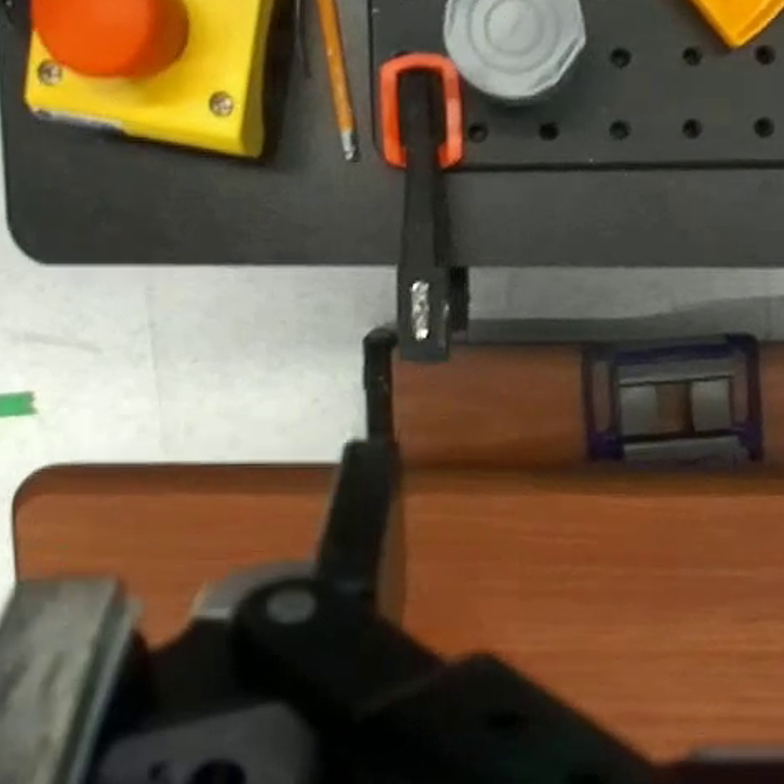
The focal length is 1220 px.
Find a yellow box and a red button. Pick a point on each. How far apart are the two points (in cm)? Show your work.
Yellow box: at (212, 29), depth ≈ 38.4 cm
Red button: at (108, 10), depth ≈ 34.4 cm
Gap in the image plane ≈ 2.0 cm
Depth gap = 38.4 − 34.4 = 4.0 cm
Distance = √(gap in the image plane² + depth gap²) = √(2.0² + 4.0²) = 4.5 cm
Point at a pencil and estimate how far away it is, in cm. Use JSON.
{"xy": [332, 52], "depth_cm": 43.2}
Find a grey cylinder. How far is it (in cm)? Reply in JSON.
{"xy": [512, 29], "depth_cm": 37.0}
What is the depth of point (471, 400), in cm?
113.0
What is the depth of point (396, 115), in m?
0.424
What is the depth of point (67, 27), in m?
0.344
